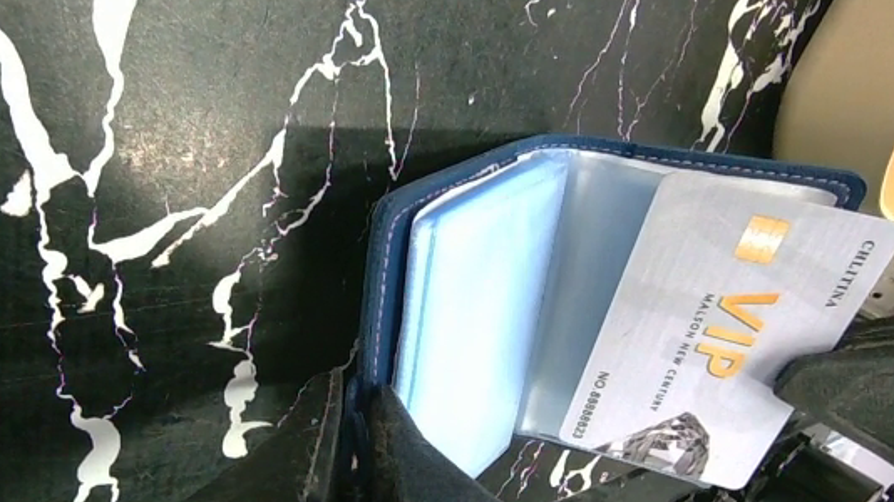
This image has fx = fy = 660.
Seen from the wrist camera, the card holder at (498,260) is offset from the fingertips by 3 cm right.
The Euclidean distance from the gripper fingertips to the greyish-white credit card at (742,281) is 10 cm.
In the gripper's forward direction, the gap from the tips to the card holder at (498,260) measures 3 cm.
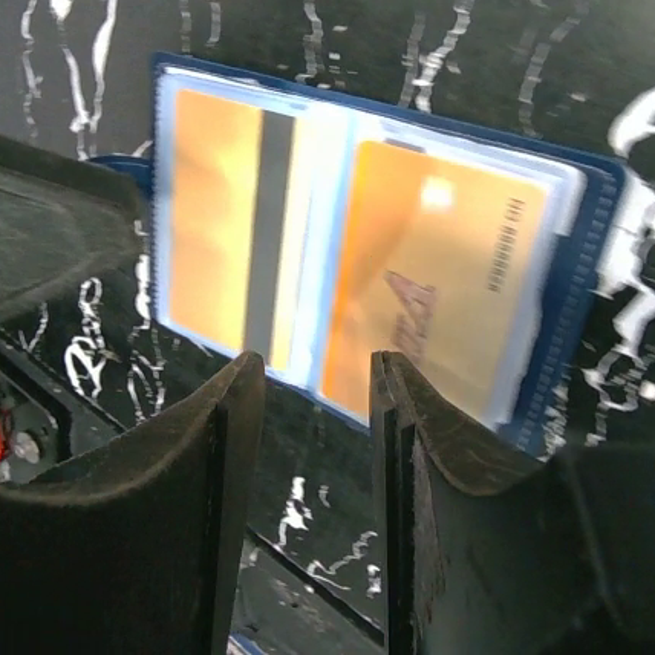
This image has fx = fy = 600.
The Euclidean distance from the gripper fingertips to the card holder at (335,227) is 5 cm.
